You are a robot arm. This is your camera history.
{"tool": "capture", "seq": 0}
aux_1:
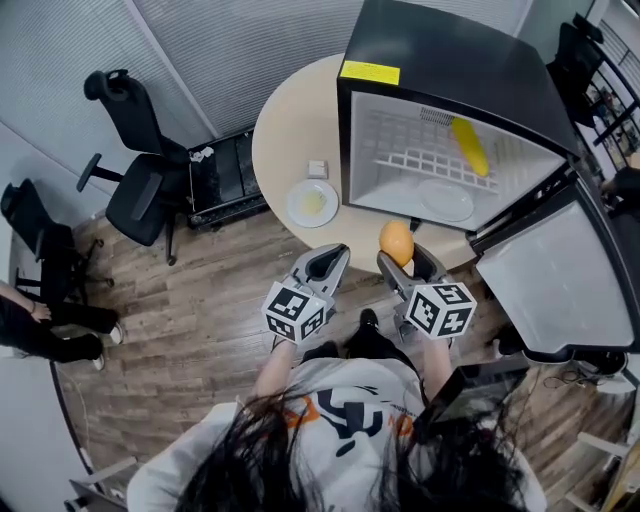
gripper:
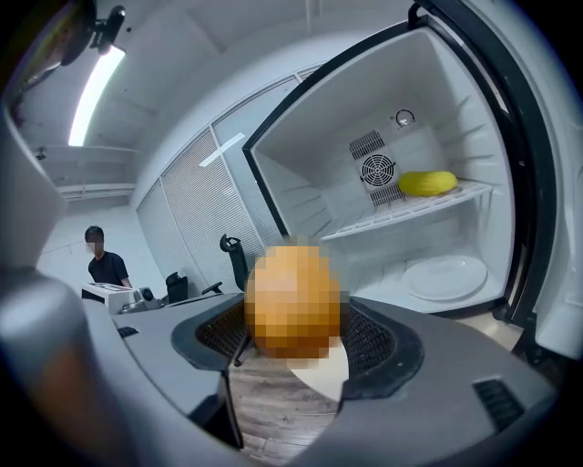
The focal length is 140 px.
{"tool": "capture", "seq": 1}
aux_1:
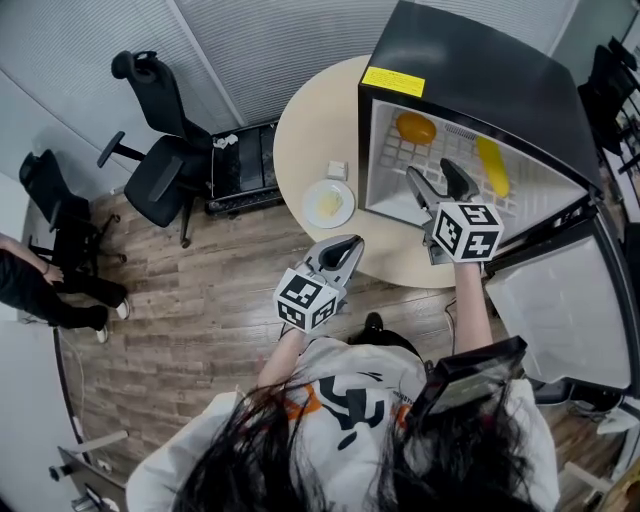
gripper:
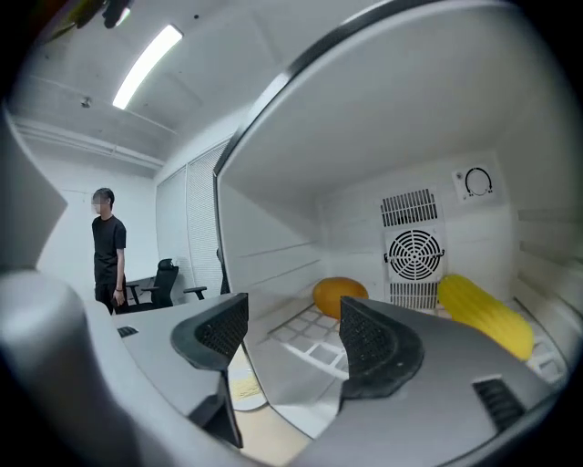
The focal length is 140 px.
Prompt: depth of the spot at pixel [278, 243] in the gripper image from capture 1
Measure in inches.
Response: 8.5

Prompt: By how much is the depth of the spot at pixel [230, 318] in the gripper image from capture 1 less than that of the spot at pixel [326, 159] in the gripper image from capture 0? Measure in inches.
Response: 11.9

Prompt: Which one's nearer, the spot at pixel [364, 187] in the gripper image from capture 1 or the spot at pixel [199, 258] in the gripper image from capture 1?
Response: spot at pixel [364, 187] in the gripper image from capture 1

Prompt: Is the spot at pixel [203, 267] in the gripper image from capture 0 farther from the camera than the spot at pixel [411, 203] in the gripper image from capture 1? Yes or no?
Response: Yes

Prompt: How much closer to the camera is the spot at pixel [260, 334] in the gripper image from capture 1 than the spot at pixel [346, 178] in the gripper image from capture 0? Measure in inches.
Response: 7.6

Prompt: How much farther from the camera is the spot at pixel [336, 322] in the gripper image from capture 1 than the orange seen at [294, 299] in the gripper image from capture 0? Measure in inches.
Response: 4.4

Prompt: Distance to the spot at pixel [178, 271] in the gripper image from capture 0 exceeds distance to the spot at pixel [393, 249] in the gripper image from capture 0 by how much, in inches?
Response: 53.7

